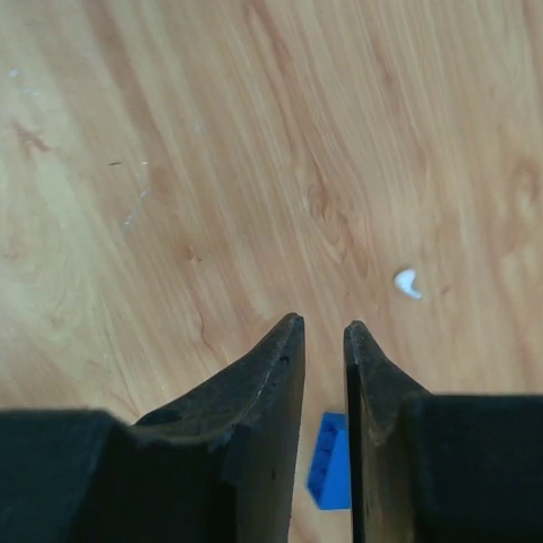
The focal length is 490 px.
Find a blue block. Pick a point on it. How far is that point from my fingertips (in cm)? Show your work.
Where the fingertips would meet: pixel (323, 327), depth ≈ 14.9 cm
Blue block: pixel (328, 477), depth ≈ 36.2 cm
Ahead = object depth - fingertip depth = 36.2 - 14.9 = 21.3 cm
Right of the fingertips ≈ -0.4 cm
Down from the fingertips ≈ 13.8 cm
Straight-line distance = √(ahead² + right² + down²) = √(21.3² + (-0.4)² + 13.8²) = 25.4 cm
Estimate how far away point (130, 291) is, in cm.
31.6
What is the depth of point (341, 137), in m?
0.355
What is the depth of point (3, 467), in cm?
3.1
